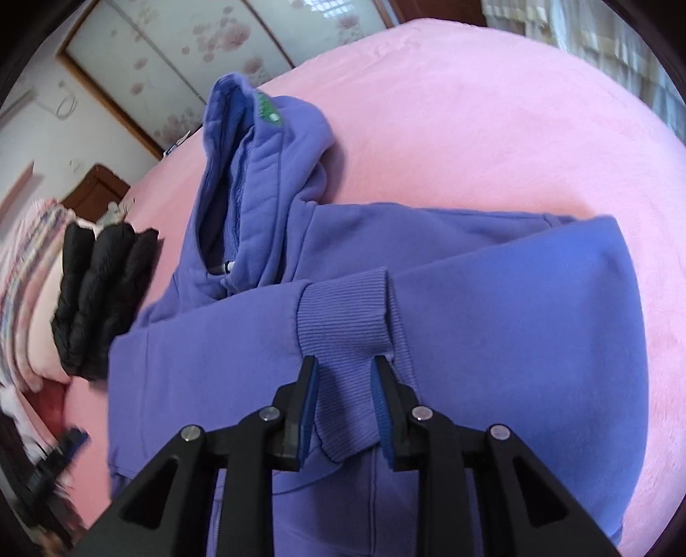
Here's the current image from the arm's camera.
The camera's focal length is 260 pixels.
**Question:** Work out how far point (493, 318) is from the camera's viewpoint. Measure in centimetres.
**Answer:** Estimated at 11 cm.

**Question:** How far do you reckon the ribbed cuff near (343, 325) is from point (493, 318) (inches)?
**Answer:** About 3 in apart.

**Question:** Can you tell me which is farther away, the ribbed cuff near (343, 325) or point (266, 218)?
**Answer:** Point (266, 218) lies farther out.

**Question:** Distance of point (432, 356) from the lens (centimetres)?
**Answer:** The depth is 12 cm.

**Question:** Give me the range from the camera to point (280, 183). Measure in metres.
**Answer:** The camera is 0.18 m from point (280, 183).

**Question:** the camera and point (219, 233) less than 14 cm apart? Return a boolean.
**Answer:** false

